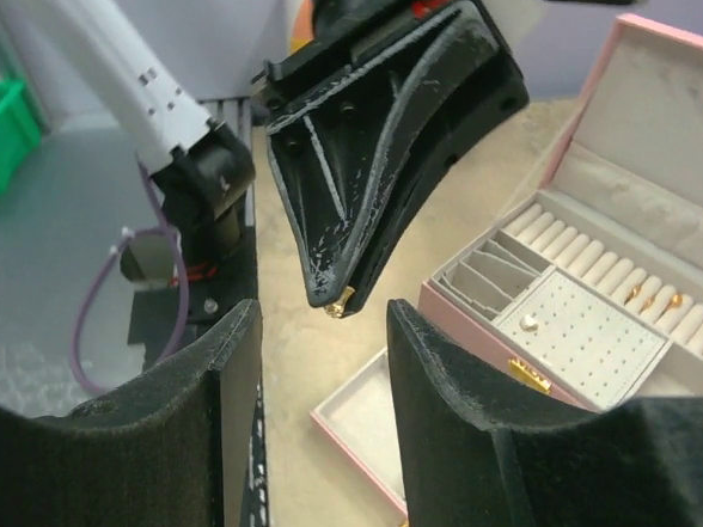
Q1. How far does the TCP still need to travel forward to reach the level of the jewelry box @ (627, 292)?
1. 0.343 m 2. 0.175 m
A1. 2

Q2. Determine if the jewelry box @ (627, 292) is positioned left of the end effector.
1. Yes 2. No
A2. 2

